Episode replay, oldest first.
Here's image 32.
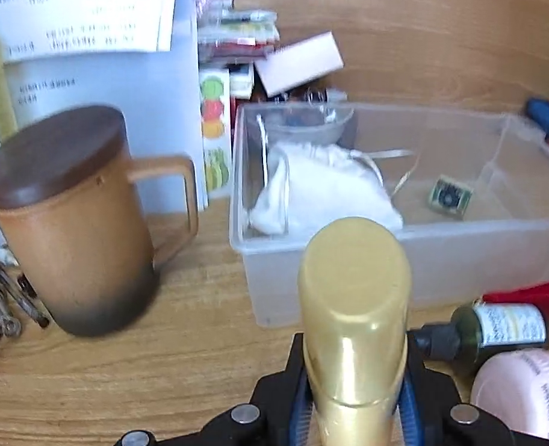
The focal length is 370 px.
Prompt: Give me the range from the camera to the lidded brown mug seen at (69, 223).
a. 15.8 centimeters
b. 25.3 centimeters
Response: a.

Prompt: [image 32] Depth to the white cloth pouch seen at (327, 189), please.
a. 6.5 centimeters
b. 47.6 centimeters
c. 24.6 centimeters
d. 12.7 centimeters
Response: c.

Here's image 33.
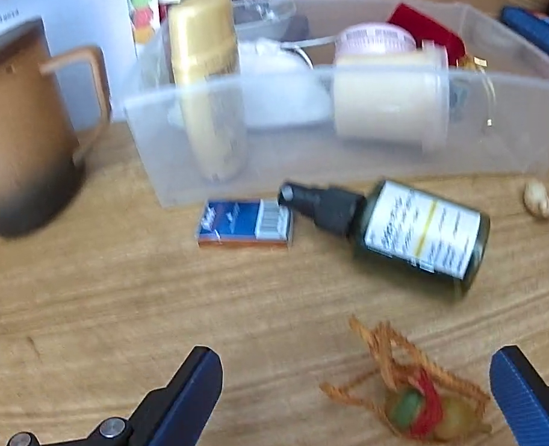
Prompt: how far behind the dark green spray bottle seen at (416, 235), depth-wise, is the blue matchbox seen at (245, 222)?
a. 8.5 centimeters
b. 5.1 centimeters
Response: b.

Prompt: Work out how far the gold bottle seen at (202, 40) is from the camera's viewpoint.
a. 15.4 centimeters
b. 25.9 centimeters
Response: a.

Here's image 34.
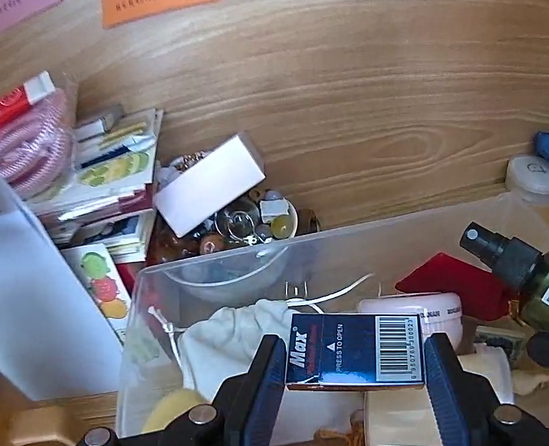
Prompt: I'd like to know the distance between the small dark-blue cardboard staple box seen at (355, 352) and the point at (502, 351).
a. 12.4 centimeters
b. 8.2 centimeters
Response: b.

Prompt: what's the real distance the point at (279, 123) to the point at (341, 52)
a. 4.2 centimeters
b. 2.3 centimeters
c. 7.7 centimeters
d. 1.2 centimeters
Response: c.

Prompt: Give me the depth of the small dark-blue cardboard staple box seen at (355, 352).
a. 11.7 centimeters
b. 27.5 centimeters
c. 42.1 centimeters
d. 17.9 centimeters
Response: a.

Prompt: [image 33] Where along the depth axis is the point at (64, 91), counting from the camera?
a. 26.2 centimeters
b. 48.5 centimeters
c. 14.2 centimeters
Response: a.

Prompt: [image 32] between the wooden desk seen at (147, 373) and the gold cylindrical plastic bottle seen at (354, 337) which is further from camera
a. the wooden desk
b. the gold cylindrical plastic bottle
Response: a.

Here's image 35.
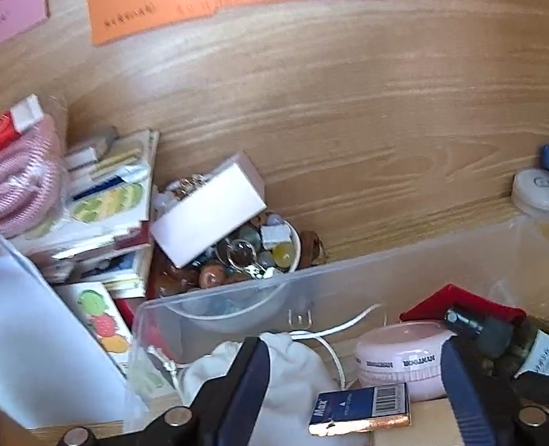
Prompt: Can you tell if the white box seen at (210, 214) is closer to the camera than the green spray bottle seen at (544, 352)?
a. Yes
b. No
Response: b.

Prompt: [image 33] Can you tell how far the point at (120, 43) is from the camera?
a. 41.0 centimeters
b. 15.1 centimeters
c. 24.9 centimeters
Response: c.

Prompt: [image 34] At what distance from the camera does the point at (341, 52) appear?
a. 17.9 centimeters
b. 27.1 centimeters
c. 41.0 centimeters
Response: b.

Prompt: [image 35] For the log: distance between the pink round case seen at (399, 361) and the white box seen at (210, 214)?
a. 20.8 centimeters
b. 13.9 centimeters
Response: b.

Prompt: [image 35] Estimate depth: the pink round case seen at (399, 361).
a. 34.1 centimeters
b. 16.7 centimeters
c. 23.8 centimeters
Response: b.

